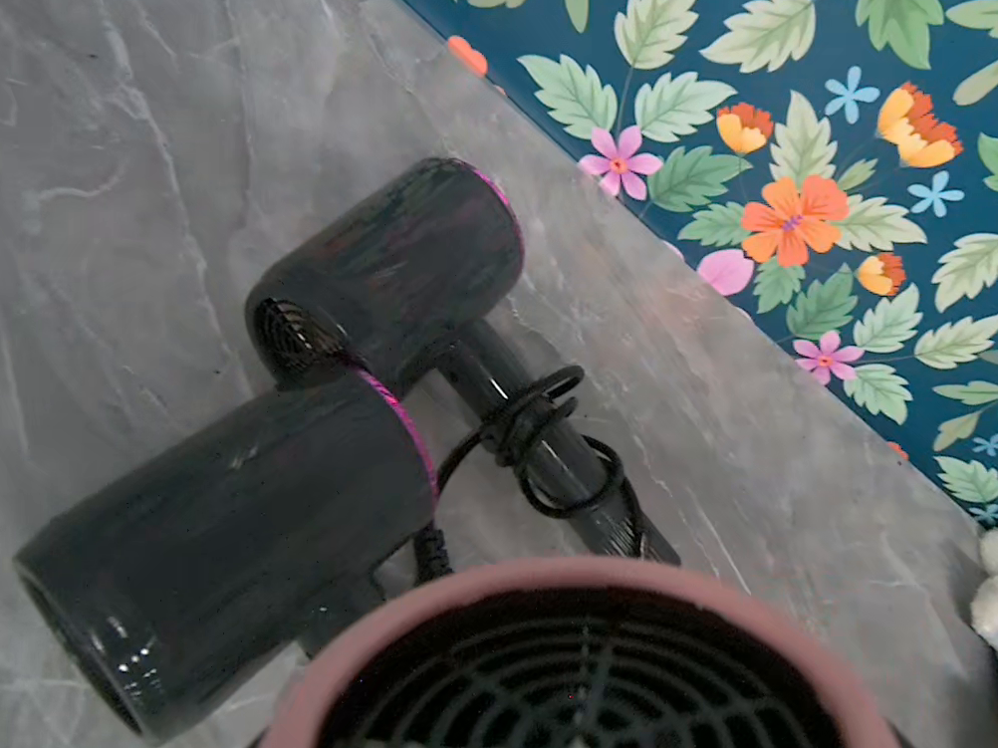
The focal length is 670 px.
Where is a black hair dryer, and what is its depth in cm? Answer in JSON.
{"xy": [221, 559], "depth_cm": 20.4}
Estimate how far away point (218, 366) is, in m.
0.28
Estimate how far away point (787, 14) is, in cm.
41.0
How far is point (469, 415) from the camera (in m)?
0.35
